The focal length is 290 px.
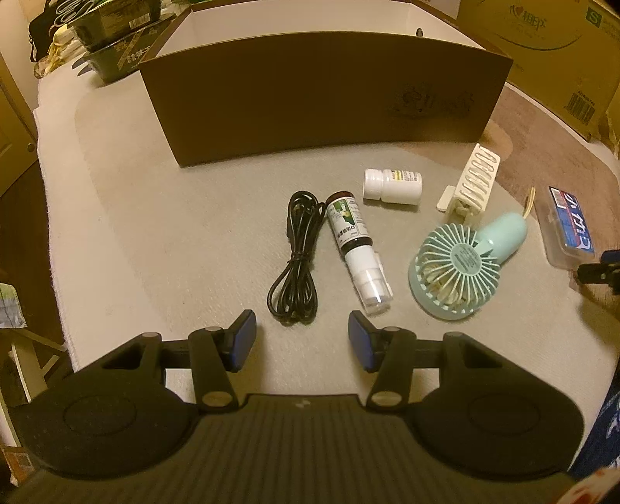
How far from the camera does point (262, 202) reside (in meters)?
0.241

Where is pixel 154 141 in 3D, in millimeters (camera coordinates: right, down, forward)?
(-174, -122, 292)

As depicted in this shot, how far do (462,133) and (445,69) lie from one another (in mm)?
95

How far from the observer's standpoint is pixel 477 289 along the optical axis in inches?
6.42

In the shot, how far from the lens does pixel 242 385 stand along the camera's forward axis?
0.551 feet

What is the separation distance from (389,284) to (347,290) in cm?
3.2

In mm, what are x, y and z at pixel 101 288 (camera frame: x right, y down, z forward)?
(-172, 36, 203)

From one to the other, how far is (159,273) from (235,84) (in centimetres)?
16.1

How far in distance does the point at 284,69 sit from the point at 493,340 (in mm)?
261

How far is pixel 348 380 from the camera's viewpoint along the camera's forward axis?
0.169 m

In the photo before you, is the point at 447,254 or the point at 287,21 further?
the point at 287,21

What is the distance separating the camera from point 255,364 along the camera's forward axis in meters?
0.175

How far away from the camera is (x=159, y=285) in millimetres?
204

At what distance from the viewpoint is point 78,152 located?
0.301 metres

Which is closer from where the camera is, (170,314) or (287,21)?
(170,314)

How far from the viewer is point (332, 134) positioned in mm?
261

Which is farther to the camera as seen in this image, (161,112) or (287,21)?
(287,21)

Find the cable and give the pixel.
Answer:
(297, 258)
